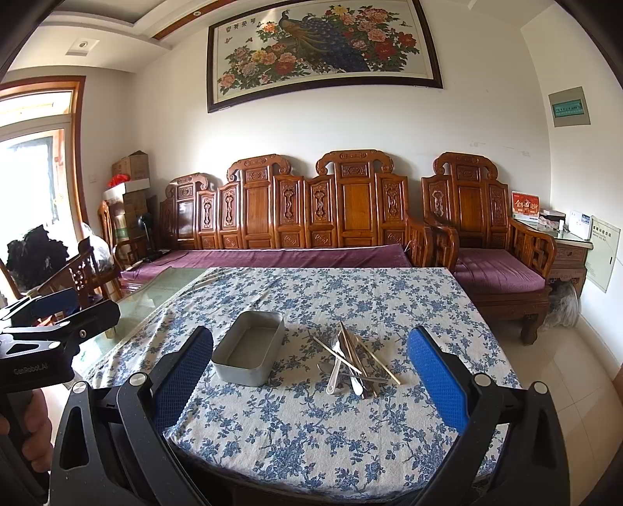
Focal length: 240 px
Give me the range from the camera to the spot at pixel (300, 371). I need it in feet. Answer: 1.6
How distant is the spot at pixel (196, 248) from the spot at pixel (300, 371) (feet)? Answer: 5.6
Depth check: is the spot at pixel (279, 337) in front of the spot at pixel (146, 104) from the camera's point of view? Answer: yes
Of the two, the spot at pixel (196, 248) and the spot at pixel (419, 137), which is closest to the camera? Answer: spot at pixel (419, 137)
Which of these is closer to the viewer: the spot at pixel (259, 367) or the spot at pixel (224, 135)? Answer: spot at pixel (259, 367)
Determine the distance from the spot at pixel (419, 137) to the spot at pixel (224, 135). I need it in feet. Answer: 4.8
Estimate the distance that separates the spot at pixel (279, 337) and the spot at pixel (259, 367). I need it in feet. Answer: 0.4
